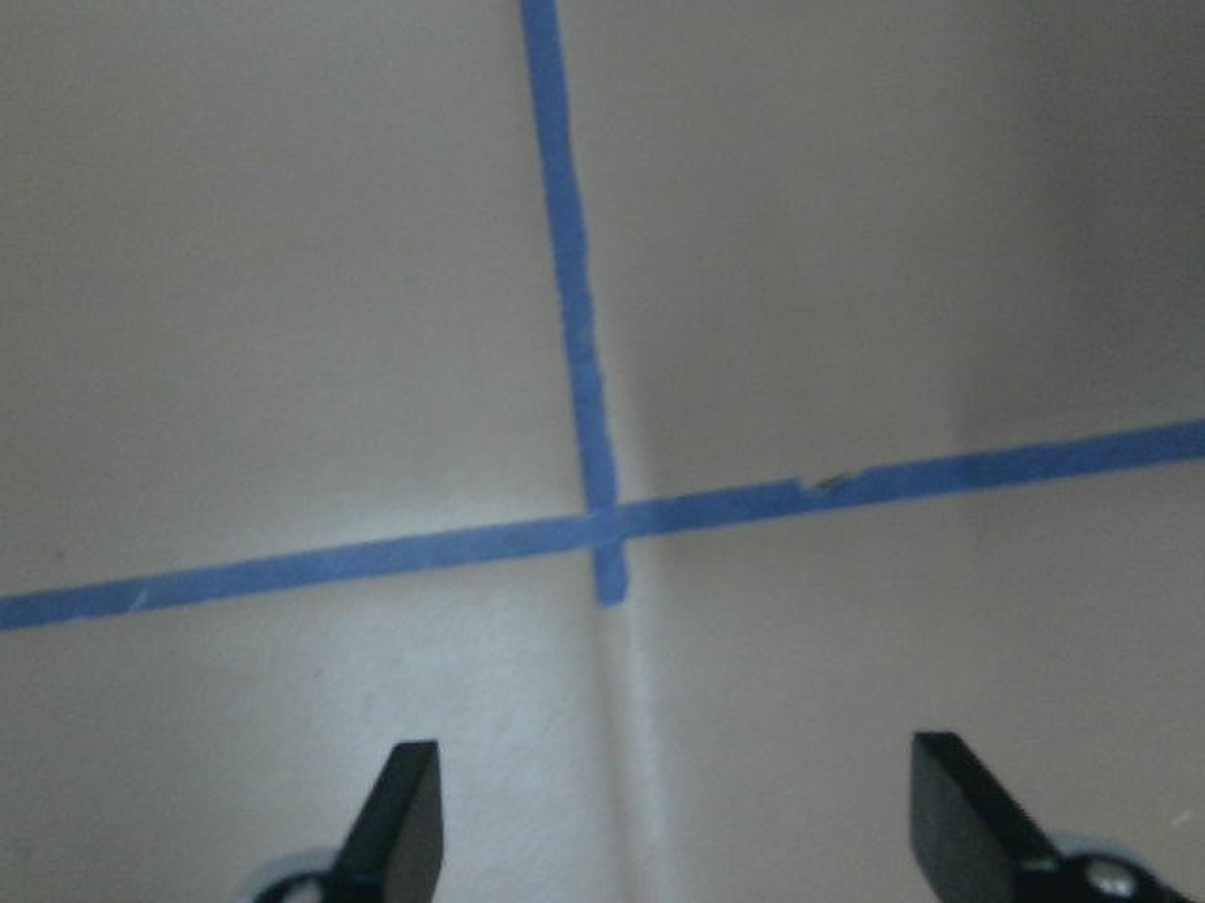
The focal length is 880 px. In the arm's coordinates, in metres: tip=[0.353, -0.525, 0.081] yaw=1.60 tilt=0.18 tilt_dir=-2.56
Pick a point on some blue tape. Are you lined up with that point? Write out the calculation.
Blue tape: pixel (546, 66)
Spot straight below the gripper: (679, 669)
Offset right in the picture ≈ -0.033 m
Offset up in the picture ≈ 0.168 m
Picture right, in the arm's axes = (cos(yaw), sin(yaw)) = (cos(1.60), sin(1.60)) = (-0.029, 1.000)
Picture up, in the arm's axes = (-sin(yaw), cos(yaw)) = (-1.000, -0.029)
Move = offset right * picture right + offset up * picture up = -0.033 * (-0.029, 1.000) + 0.168 * (-1.000, -0.029) = (-0.167, -0.038) m
New position = tip + move = (0.353, -0.525) + (-0.167, -0.038) = (0.186, -0.563) m
Distance to move = sqrt((-0.167)^2 + (-0.038)^2) = 0.171 m
Lined up (within 0.02 m)? 0.171 >= 0.02, so no
